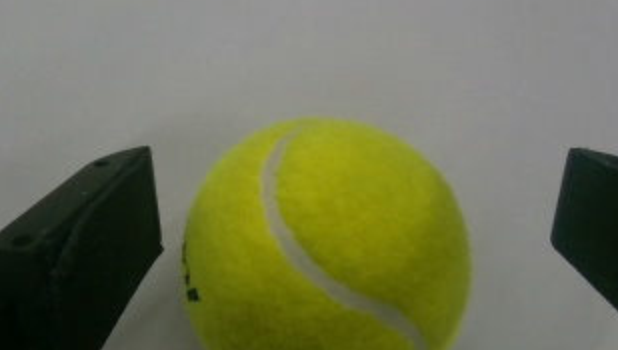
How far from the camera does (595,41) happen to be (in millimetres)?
202

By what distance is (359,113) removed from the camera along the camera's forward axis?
159 millimetres

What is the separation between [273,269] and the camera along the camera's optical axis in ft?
0.255

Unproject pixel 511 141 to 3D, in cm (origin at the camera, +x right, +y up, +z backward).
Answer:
(8.1, 1.4, -17.3)

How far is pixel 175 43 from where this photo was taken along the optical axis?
0.149m

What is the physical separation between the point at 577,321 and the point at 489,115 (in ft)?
0.269

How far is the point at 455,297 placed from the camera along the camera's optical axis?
8.7 cm

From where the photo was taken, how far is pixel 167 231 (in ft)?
0.427

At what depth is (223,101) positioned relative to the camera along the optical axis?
0.147m

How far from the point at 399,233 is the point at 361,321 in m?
0.017

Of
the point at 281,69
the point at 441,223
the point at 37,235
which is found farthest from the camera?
the point at 281,69

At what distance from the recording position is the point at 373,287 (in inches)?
3.04

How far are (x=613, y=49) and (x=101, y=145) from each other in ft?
0.744

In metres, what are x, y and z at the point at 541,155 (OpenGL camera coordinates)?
(0.094, 0.008, -0.174)

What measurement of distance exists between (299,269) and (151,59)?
102 millimetres

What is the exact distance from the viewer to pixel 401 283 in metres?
0.078

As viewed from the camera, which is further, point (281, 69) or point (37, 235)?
point (281, 69)

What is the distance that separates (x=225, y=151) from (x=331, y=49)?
0.190 feet

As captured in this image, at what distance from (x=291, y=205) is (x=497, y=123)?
12.6cm

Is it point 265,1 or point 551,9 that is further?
point 551,9

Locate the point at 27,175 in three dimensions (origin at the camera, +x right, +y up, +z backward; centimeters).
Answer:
(-8.2, 0.0, -12.6)

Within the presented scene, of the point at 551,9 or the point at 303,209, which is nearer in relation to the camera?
the point at 303,209

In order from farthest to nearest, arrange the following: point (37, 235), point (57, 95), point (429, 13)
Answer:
1. point (429, 13)
2. point (57, 95)
3. point (37, 235)
